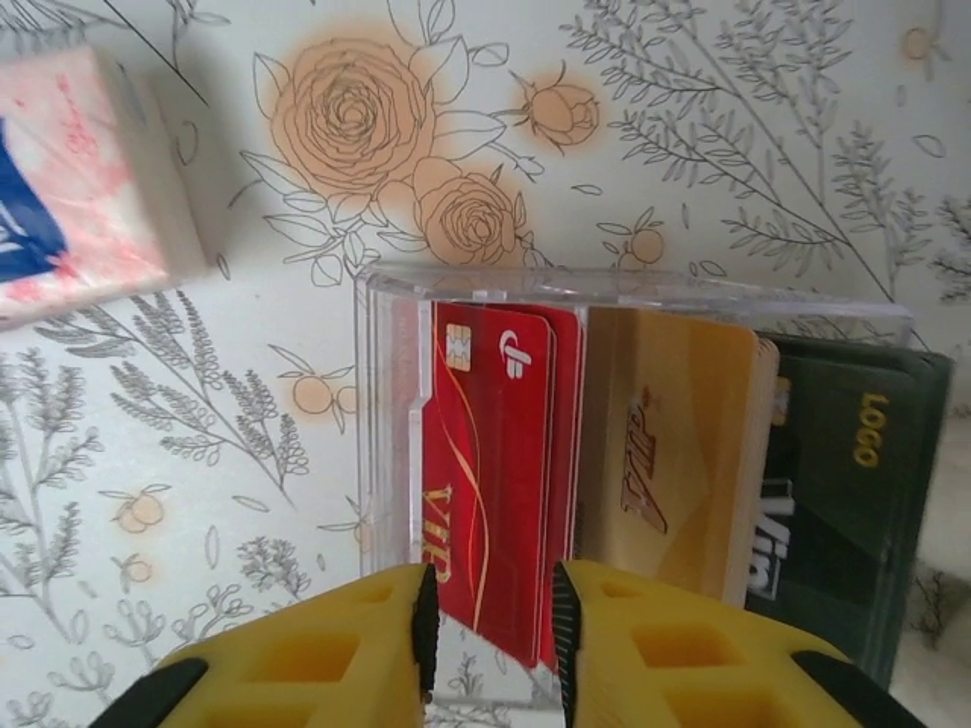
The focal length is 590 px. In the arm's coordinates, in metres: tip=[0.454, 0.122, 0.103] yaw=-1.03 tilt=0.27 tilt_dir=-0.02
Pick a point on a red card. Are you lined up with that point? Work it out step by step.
Red card: at (493, 457)
Spot straight below the gripper: (461, 461)
Offset right in the picture ≈ 0.008 m
Offset up in the picture ≈ 0.003 m
Picture right, in the arm's axes = (cos(yaw), sin(yaw)) = (cos(-1.03), sin(-1.03)) = (0.515, -0.857)
Picture up, in the arm's axes = (-sin(yaw), cos(yaw)) = (0.857, 0.515)
Move = offset right * picture right + offset up * picture up = 0.008 * (0.515, -0.857) + 0.003 * (0.857, 0.515) = (0.007, -0.005) m
Target = tip + move = (0.454, 0.122) + (0.007, -0.005) = (0.461, 0.117) m
Length of the move = sqrt(0.007^2 + (-0.005)^2) = 0.009 m
Lined up (within 0.02 m)? 0.009 < 0.02, so yes
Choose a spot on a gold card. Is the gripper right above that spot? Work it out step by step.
Gold card: at (668, 457)
Spot straight below the gripper: (461, 461)
Offset right in the picture ≈ 0.044 m
Offset up in the picture ≈ 0.006 m
Picture right, in the arm's axes = (cos(yaw), sin(yaw)) = (cos(-1.03), sin(-1.03)) = (0.515, -0.857)
Picture up, in the arm's axes = (-sin(yaw), cos(yaw)) = (0.857, 0.515)
Move = offset right * picture right + offset up * picture up = 0.044 * (0.515, -0.857) + 0.006 * (0.857, 0.515) = (0.028, -0.035) m
Target = tip + move = (0.454, 0.122) + (0.028, -0.035) = (0.482, 0.087) m
Length of the move = sqrt(0.028^2 + (-0.035)^2) = 0.045 m
Lined up (within 0.02 m)? 0.045 >= 0.02, so no
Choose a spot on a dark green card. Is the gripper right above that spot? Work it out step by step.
Dark green card: at (850, 486)
Spot straight below the gripper: (461, 461)
Offset right in the picture ≈ 0.080 m
Offset up in the picture ≈ 0.001 m
Picture right, in the arm's axes = (cos(yaw), sin(yaw)) = (cos(-1.03), sin(-1.03)) = (0.515, -0.857)
Picture up, in the arm's axes = (-sin(yaw), cos(yaw)) = (0.857, 0.515)
Move = offset right * picture right + offset up * picture up = 0.080 * (0.515, -0.857) + 0.001 * (0.857, 0.515) = (0.042, -0.068) m
Target = tip + move = (0.454, 0.122) + (0.042, -0.068) = (0.496, 0.054) m
Length of the move = sqrt(0.042^2 + (-0.068)^2) = 0.080 m
Lined up (within 0.02 m)? 0.080 >= 0.02, so no
